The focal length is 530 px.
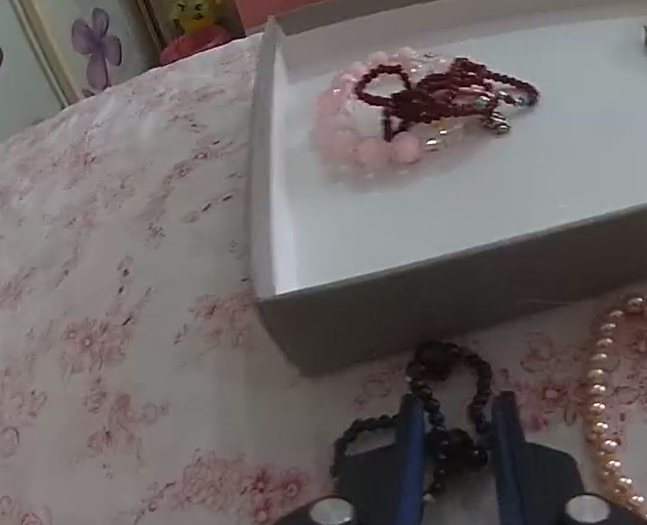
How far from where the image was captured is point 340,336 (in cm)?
13.4

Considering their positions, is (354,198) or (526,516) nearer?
(526,516)

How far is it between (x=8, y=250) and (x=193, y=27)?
1875 mm

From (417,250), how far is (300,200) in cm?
5.4

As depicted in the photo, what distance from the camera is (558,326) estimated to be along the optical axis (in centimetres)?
13.4

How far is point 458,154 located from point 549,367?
96 millimetres

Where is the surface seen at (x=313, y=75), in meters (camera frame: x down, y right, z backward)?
(-0.097, -0.009, -0.266)

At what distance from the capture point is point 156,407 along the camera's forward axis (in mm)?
157

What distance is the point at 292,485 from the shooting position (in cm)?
12.7

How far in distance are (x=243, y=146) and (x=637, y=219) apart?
0.181 metres

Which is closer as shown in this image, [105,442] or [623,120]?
[105,442]

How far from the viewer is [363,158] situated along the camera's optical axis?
0.194 meters

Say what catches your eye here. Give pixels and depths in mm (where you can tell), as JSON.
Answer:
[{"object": "floral bedspread", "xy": [32, 410], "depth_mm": 174}, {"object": "pink bead bracelet", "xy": [367, 140]}, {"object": "grey tray", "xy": [547, 260], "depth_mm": 120}, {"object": "black bead bracelet", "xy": [453, 389]}]

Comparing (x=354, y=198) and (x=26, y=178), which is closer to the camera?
(x=354, y=198)

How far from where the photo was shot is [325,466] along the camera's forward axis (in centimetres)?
12.8

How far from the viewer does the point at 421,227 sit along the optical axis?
172 millimetres

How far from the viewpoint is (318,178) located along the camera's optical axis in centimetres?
20.5

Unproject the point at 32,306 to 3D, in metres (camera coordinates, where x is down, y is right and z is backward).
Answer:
(0.018, -0.136, -0.215)
